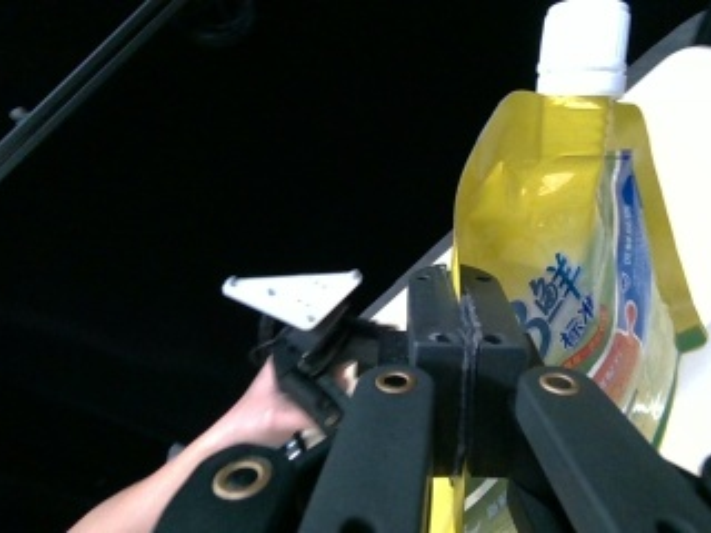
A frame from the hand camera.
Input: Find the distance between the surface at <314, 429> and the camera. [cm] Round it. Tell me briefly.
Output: The depth is 35cm.
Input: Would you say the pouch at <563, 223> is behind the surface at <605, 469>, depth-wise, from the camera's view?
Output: Yes
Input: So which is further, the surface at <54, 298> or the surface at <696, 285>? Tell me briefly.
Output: That's the surface at <54, 298>.
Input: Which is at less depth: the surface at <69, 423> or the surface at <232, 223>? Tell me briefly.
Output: the surface at <232, 223>
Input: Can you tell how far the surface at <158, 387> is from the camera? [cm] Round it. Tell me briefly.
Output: Maybe 129cm.
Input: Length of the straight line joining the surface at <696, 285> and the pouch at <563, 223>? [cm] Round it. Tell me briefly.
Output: It comes to 30cm.
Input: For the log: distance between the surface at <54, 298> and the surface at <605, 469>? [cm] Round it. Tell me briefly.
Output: Looks like 125cm.
